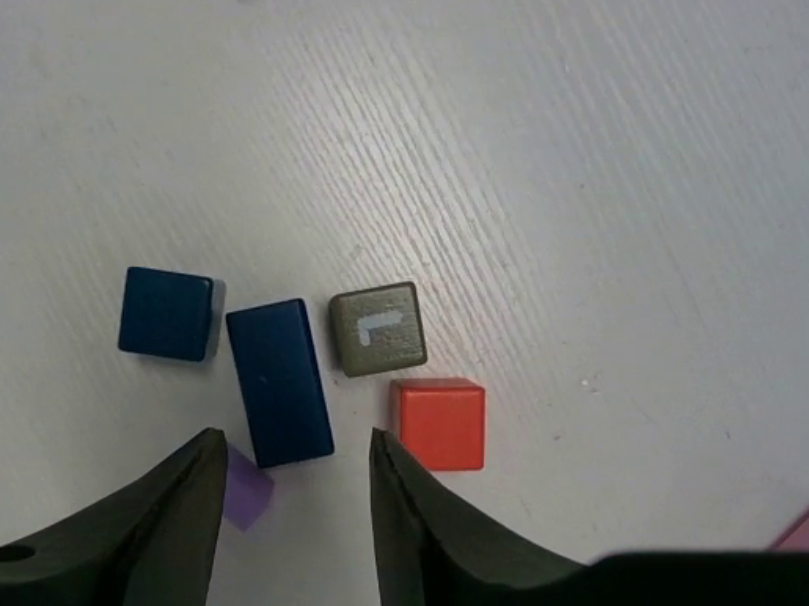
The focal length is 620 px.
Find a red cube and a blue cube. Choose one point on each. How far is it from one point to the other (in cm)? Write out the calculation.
Red cube: at (435, 423), depth ≈ 21.5 cm
Blue cube: at (168, 313), depth ≈ 21.1 cm
Gap across the image ≈ 10.0 cm
Depth gap = 21.5 − 21.1 = 0.4 cm
Distance = √(gap across the image² + depth gap²) = √(10.0² + 0.4²) = 10.0 cm
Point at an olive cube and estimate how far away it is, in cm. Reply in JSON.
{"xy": [380, 327], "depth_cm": 21.1}
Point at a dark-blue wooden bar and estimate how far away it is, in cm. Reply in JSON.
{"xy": [278, 382], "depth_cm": 22.8}
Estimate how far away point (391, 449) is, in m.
0.13
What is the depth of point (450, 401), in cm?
21.4
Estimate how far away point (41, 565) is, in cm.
6.9
